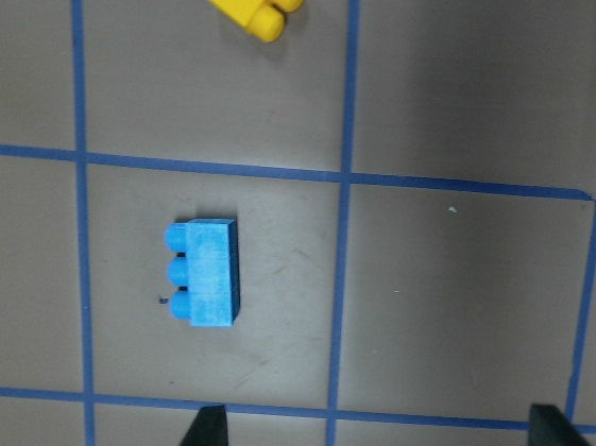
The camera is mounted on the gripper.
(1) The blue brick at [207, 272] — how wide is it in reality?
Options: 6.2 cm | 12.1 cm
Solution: 6.2 cm
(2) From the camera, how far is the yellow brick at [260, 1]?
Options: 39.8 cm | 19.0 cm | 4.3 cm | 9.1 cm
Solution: 39.8 cm
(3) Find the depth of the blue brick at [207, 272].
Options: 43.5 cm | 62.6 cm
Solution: 43.5 cm
